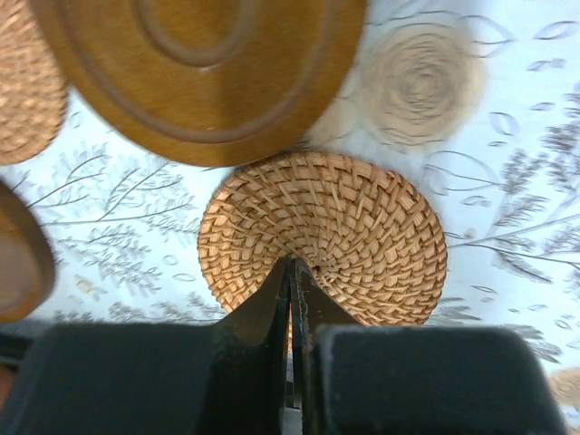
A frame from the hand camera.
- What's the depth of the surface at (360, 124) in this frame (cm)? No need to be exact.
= 12
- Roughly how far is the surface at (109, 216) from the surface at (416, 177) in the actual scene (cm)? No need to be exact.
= 14
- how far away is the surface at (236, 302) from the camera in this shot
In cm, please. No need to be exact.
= 17
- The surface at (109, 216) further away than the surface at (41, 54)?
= yep
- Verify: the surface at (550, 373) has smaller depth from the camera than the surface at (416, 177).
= nope
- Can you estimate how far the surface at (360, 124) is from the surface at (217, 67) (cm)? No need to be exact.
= 5
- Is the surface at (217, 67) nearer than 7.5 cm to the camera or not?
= nope
